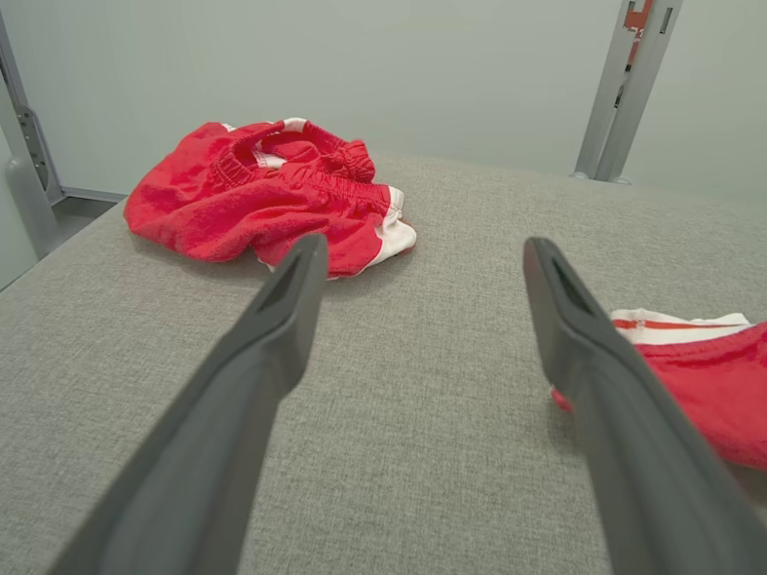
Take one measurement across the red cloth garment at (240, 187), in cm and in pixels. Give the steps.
True size: about 18.3 cm
Endpoints: (146, 176), (401, 208)
Size in pixels = sqrt((401 - 146)^2 + (208 - 176)^2) = 257 px
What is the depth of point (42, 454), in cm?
19.8
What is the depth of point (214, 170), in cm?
32.0
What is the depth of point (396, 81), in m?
0.733
